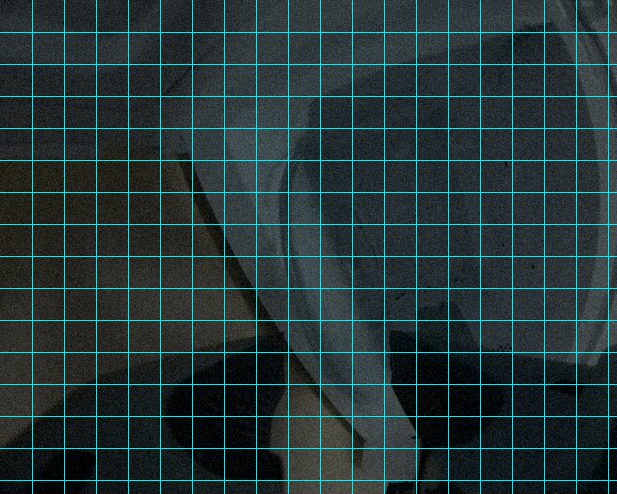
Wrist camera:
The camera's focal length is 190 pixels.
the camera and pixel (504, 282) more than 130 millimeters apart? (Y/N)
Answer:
Y.
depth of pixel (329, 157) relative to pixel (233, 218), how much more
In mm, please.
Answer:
166
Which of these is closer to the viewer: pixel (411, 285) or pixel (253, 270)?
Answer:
pixel (253, 270)
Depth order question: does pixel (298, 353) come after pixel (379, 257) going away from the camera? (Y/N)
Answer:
N.
